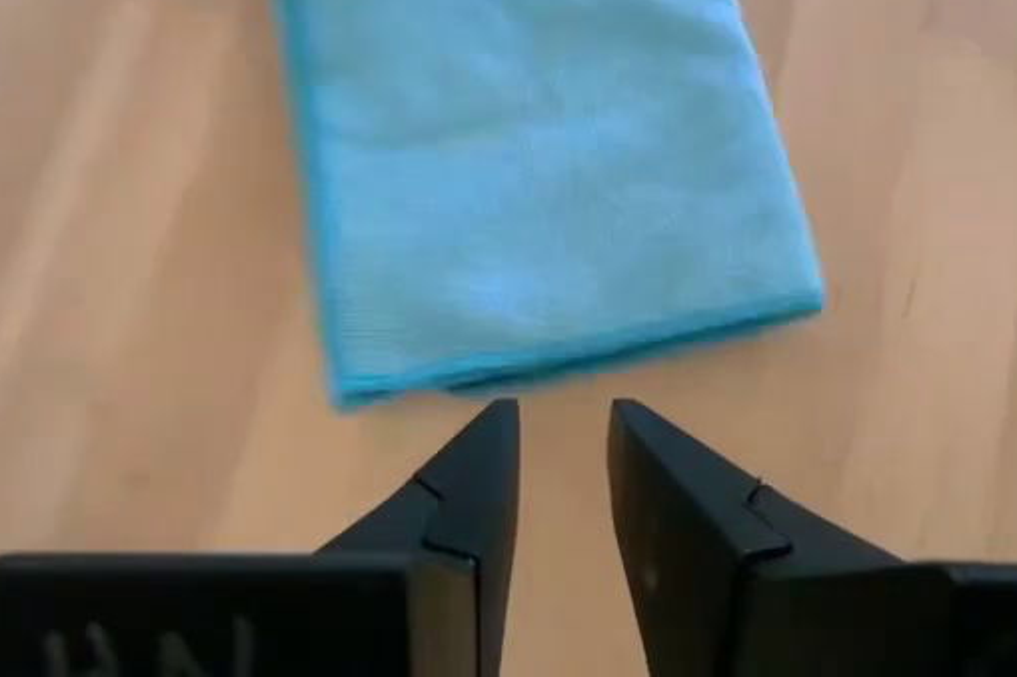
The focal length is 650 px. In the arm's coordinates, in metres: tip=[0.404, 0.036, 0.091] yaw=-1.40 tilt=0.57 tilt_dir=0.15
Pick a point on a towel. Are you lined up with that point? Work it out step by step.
Towel: pixel (562, 224)
Where the gripper would land: (538, 449)
Gap right in the image ≈ 0.008 m
Gap up in the image ≈ 0.068 m
Image right, in the arm's axes = (cos(yaw), sin(yaw)) = (cos(-1.40), sin(-1.40)) = (0.170, -0.985)
Image up, in the arm's axes = (-sin(yaw), cos(yaw)) = (0.985, 0.170)
Move = gap right * image right + gap up * image up = 0.008 * (0.170, -0.985) + 0.068 * (0.985, 0.170) = (0.068, 0.004) m
Goal = tip + move = (0.404, 0.036) + (0.068, 0.004) = (0.472, 0.040) m
Length of the move = sqrt(0.068^2 + 0.004^2) = 0.068 m
Lined up (within 0.02 m)? 0.068 >= 0.02, so no
